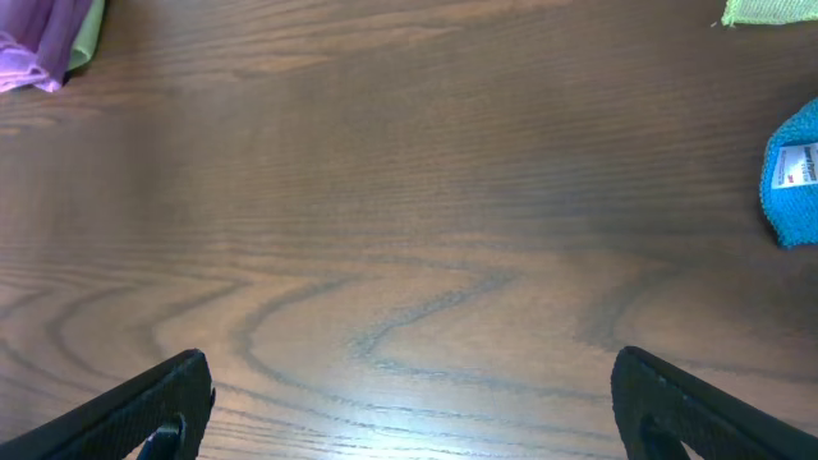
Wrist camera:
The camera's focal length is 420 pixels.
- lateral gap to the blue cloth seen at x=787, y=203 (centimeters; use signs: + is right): 18.9
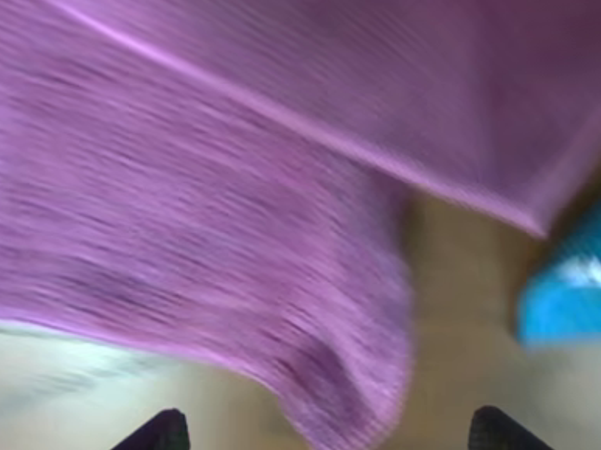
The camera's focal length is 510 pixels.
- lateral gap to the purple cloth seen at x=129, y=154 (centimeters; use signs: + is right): -5.7
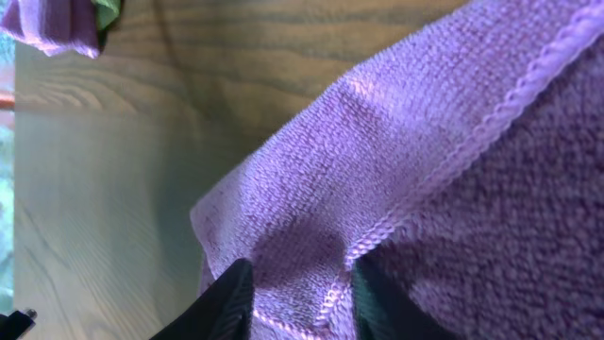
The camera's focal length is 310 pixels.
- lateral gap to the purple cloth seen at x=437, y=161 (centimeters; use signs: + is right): 3.6
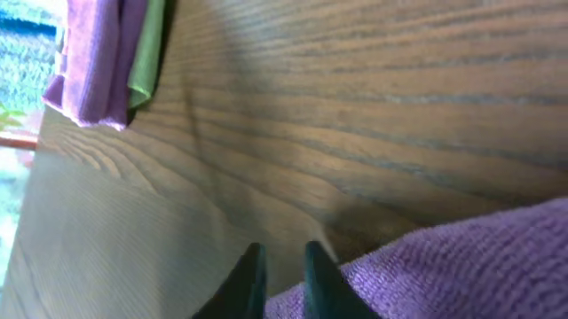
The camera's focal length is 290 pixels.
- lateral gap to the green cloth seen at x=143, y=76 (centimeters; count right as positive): -11.3
